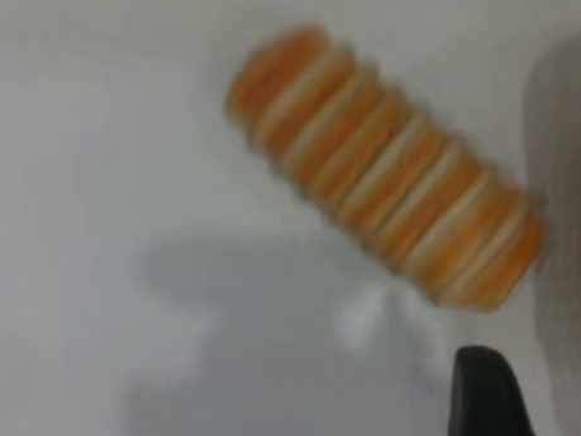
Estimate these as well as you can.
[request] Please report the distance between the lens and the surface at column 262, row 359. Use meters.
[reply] 0.313 m.
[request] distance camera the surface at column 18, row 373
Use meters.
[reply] 0.308 m.
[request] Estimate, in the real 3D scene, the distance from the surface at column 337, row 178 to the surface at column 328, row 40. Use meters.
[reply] 0.053 m.
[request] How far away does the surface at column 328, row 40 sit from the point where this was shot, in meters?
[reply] 0.295 m.
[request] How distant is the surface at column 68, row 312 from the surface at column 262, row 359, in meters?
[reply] 0.078 m.
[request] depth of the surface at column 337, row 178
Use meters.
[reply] 0.287 m.
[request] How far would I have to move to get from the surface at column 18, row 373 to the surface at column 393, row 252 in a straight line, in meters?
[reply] 0.151 m.
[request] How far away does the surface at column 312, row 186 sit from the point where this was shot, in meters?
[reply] 0.293 m.
